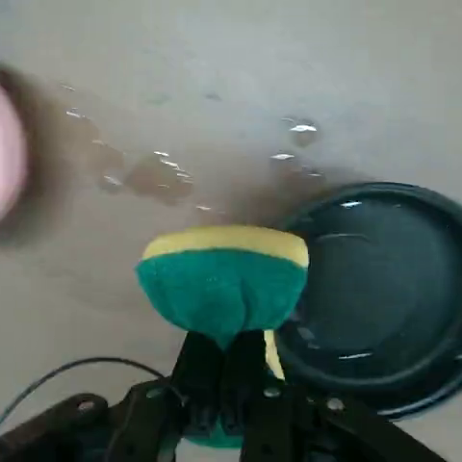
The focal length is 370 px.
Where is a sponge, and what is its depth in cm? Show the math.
Location: (222, 288)
Endpoints: (142, 287), (303, 287)
Size in the image = 303 − 142 = 161 px
Real size ≈ 6.2 cm
Depth = focal length × real size / size in the image = 370 × 6.2 / 161 = 14.2 cm
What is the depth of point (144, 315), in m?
0.277
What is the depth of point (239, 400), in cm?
10.8
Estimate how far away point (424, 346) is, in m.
0.256
